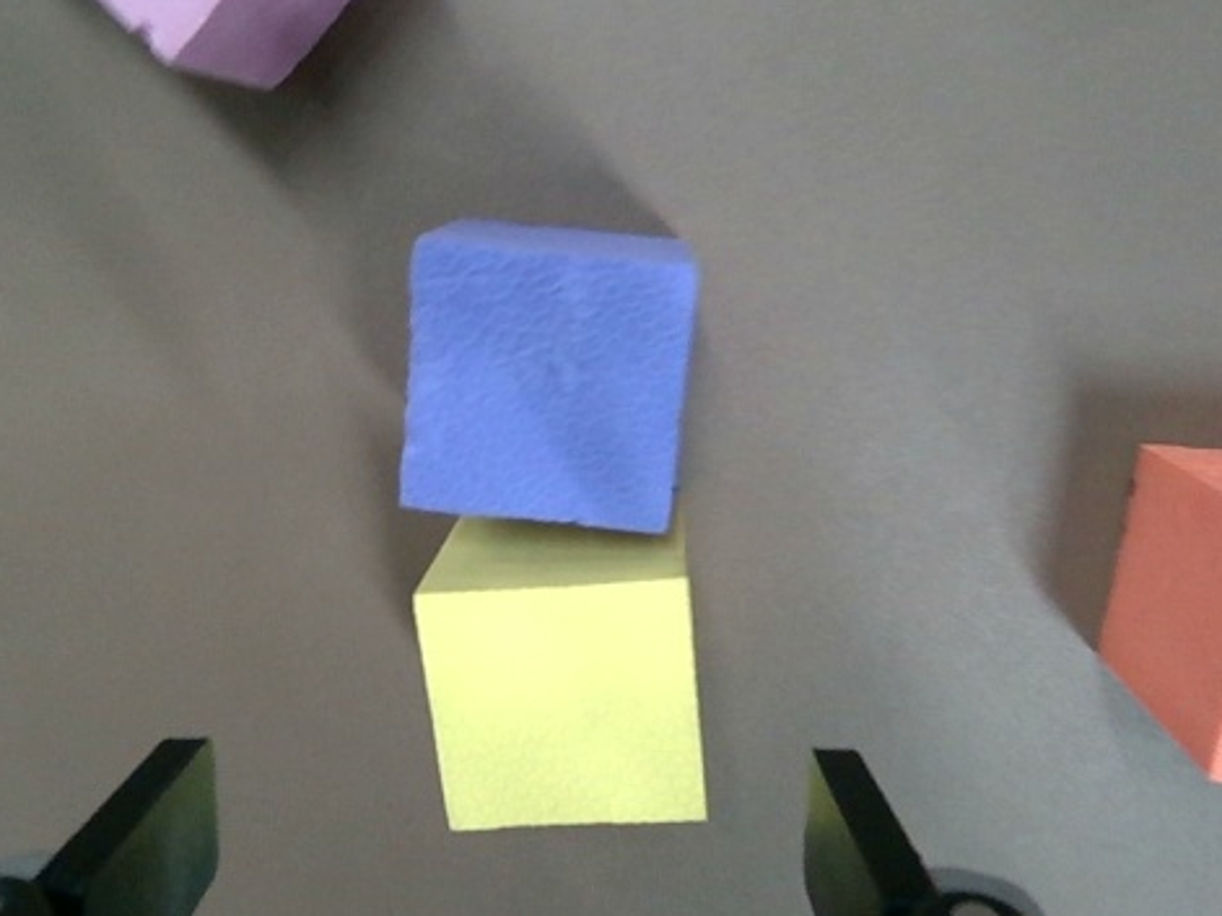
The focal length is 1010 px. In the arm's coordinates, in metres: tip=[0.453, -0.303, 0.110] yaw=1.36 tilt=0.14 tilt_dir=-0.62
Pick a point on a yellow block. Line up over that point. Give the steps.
Yellow block: pixel (553, 629)
Going straight down, the gripper lands at: (543, 645)
Gap right in the picture ≈ 0.002 m
Gap up in the picture ≈ 0.004 m
Picture right, in the arm's axes = (cos(yaw), sin(yaw)) = (cos(1.36), sin(1.36)) = (0.209, 0.978)
Picture up, in the arm's axes = (-sin(yaw), cos(yaw)) = (-0.978, 0.209)
Move = gap right × picture right + gap up × picture up = 0.002 × (0.209, 0.978) + 0.004 × (-0.978, 0.209) = (-0.003, 0.003) m
Goal = tip + move = (0.453, -0.303) + (-0.003, 0.003) = (0.450, -0.300) m
Distance to move = √((-0.003)² + 0.003²) = 0.004 m
Already lined up (within 0.02 m)? 0.004 < 0.02, so yes
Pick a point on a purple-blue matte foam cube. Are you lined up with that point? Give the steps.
Purple-blue matte foam cube: pixel (548, 374)
Going straight down, the gripper lands at: (543, 645)
Gap right in the picture ≈ 0.003 m
Gap up in the picture ≈ 0.059 m
Picture right, in the arm's axes = (cos(yaw), sin(yaw)) = (cos(1.36), sin(1.36)) = (0.209, 0.978)
Picture up, in the arm's axes = (-sin(yaw), cos(yaw)) = (-0.978, 0.209)
Move = gap right × picture right + gap up × picture up = 0.003 × (0.209, 0.978) + 0.059 × (-0.978, 0.209) = (-0.057, 0.015) m
Goal = tip + move = (0.453, -0.303) + (-0.057, 0.015) = (0.396, -0.288) m
Distance to move = √((-0.057)² + 0.015²) = 0.059 m
Lined up (within 0.02 m)? 0.059 ≥ 0.02, so no
